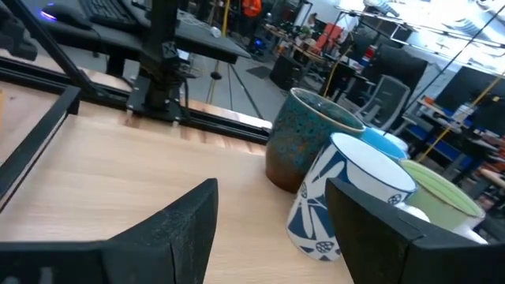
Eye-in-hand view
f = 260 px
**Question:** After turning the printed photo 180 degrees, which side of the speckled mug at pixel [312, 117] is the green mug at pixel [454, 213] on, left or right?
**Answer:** left

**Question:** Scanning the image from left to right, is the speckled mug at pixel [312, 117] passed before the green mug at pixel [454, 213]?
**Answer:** yes

